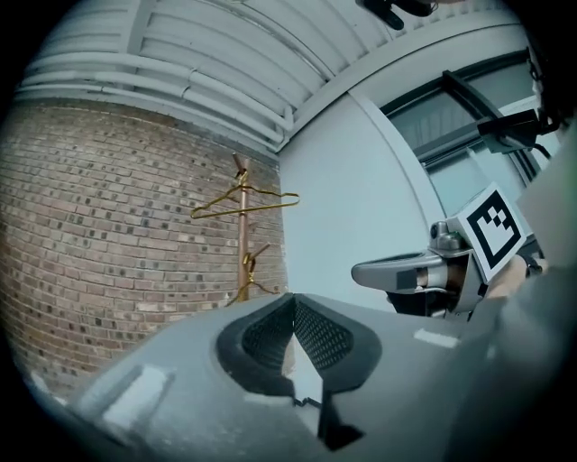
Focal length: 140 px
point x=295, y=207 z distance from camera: 120.2 centimetres
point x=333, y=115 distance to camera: 100.7 centimetres
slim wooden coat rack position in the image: x=243, y=257
